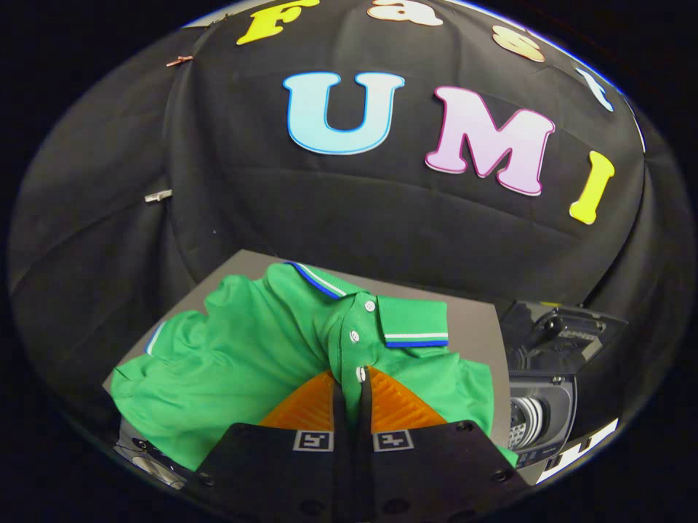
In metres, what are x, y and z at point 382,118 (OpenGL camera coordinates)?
(0.086, 0.447, -0.533)

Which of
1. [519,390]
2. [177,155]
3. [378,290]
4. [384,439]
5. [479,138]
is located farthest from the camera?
[177,155]

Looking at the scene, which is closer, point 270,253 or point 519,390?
point 519,390

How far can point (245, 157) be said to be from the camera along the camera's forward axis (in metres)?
0.648

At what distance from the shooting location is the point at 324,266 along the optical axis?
2.849ft

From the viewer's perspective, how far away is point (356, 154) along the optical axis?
610 millimetres

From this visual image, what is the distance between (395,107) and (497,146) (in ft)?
1.026

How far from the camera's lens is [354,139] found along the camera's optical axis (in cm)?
58.3

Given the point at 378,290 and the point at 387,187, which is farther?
the point at 387,187

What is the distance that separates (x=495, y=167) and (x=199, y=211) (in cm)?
104.3

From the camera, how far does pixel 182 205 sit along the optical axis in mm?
724

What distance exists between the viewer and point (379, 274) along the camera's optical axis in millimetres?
859

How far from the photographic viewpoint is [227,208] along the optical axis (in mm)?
779

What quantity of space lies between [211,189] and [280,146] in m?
0.331

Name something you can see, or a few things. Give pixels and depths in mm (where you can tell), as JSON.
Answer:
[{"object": "flat grey table", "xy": [476, 327], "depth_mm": 256}, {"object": "bright green polo shirt", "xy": [248, 363]}, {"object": "little dark grey washing machine", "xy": [542, 406]}]

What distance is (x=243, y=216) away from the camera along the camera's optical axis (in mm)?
793

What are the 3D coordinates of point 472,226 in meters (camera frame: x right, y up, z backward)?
(0.390, 0.132, -0.676)

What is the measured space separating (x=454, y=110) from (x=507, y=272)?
661 millimetres
